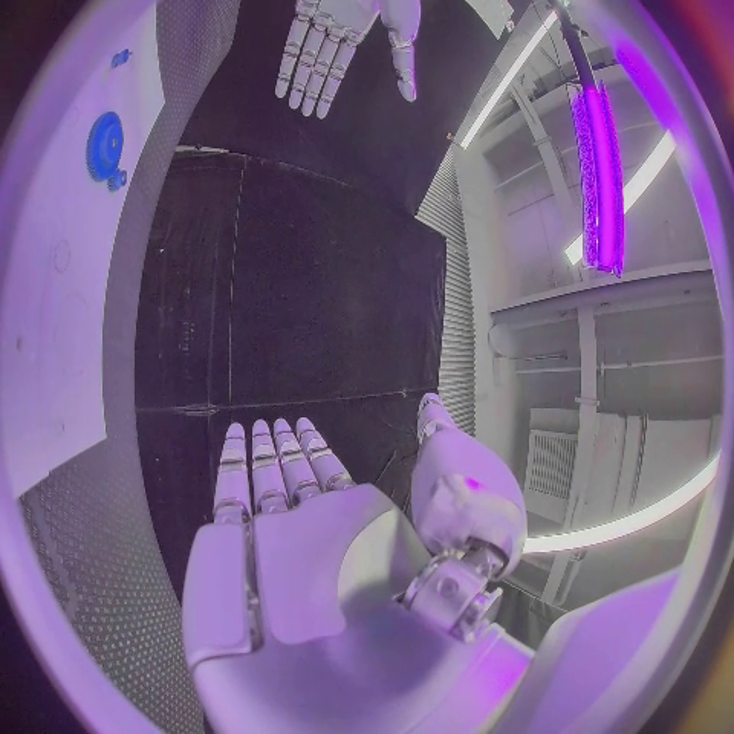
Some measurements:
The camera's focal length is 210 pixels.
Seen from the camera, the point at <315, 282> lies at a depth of 778 millimetres.
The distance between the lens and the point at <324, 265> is 798 millimetres.
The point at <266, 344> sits 685 millimetres from the camera.
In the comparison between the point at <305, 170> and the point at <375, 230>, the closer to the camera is the point at <305, 170>.
